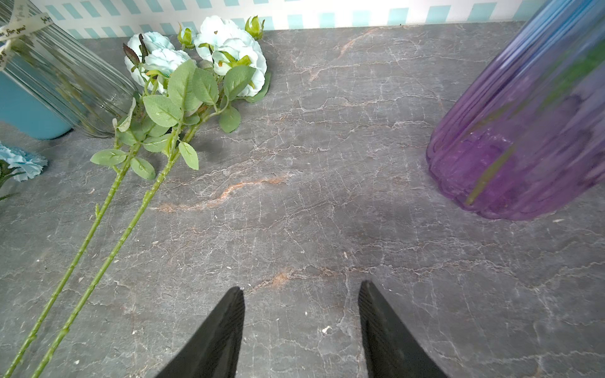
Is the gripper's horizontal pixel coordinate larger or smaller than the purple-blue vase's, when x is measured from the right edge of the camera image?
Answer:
Larger.
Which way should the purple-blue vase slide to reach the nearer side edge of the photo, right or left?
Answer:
Right.
